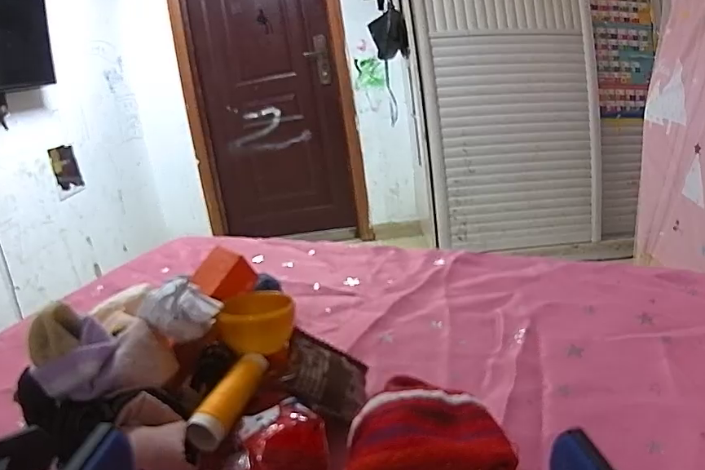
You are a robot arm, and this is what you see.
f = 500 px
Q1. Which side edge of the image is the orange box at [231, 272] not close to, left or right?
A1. Right.

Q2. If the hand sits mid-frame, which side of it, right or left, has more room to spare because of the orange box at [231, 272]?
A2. Right.

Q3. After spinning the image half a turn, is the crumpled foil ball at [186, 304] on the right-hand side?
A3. Yes.

